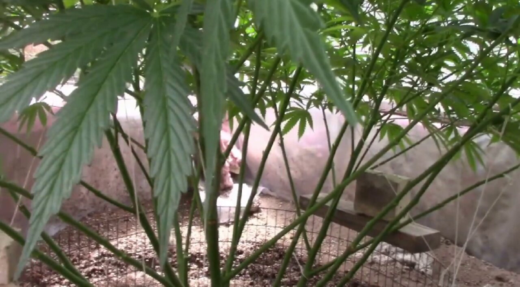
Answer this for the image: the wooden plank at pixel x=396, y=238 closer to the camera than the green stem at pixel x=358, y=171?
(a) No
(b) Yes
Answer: a
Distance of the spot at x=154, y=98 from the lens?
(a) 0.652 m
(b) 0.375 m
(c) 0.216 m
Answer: a
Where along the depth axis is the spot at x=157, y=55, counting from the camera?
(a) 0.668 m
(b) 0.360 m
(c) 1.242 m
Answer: a
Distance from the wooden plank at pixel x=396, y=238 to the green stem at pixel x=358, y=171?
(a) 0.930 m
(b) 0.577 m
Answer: a
